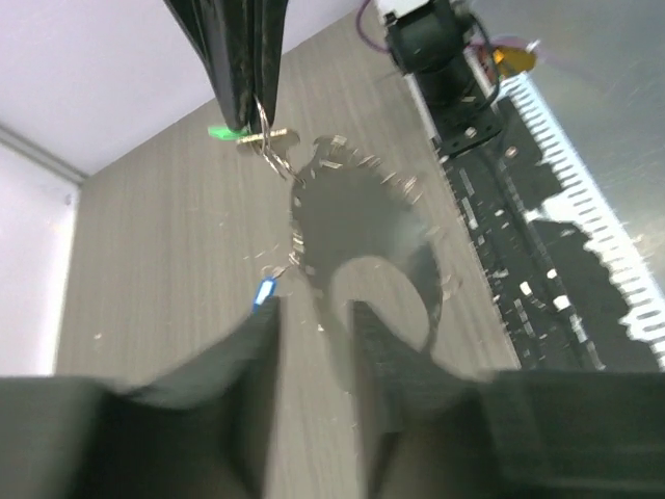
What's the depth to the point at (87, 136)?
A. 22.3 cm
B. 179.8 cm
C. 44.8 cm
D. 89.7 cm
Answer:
D
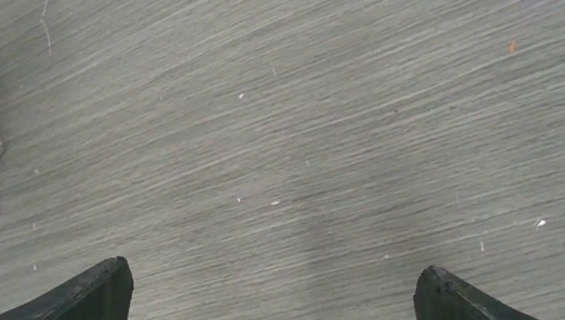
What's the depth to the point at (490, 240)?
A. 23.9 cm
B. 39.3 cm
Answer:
A
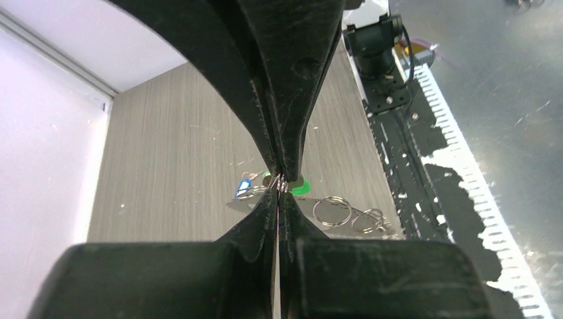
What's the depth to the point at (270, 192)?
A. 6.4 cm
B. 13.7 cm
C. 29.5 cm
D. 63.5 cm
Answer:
B
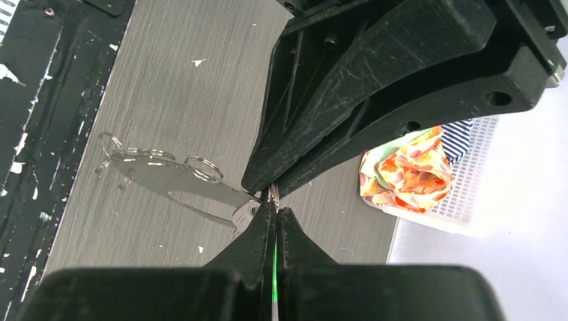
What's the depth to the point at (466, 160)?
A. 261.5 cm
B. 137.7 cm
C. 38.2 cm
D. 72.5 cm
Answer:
D
